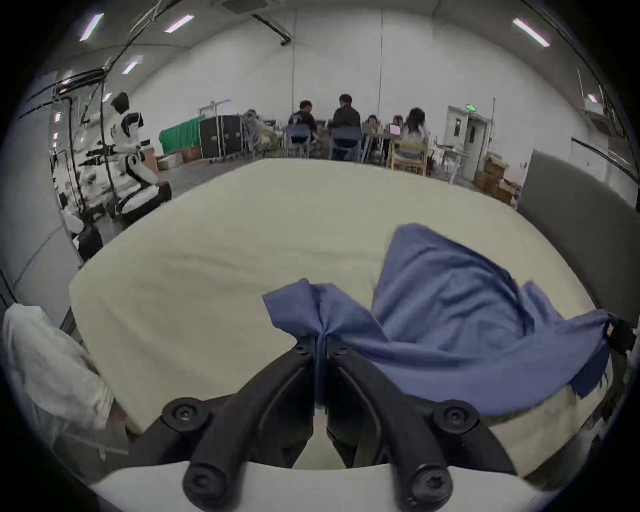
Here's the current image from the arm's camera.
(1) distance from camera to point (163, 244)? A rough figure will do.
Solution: 15 inches.
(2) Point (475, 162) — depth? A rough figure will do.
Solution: 168 inches.
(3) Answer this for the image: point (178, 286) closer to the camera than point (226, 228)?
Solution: Yes.
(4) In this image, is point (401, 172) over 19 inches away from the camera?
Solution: Yes.
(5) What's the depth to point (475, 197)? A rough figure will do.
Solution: 35 inches.
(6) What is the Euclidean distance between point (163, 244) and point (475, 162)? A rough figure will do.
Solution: 289 inches.
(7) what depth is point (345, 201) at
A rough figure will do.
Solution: 23 inches.
